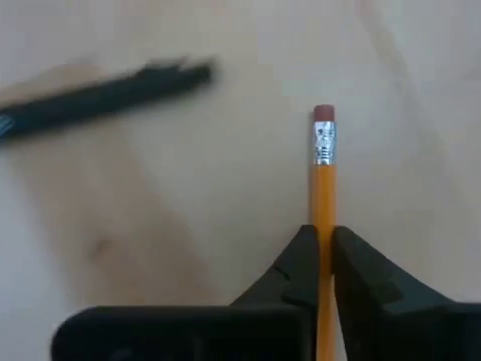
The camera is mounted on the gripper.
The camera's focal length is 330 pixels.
Question: The orange pencil near column 322, row 191: how far above or below the gripper axis, as the wrist camera sees it? Roughly is fine.
Answer: 2 centimeters up.

